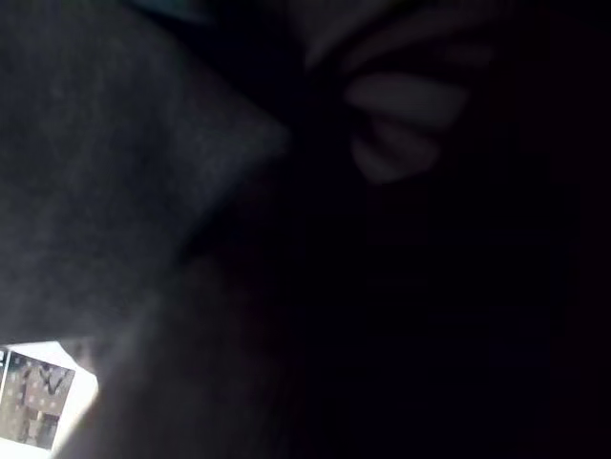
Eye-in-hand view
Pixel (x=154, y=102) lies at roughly 5.5 centimeters from the camera.
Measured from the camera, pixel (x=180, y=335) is 5.1 centimeters away.
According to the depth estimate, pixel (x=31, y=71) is 4.2 centimeters from the camera.
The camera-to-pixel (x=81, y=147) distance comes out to 4.8 centimeters.
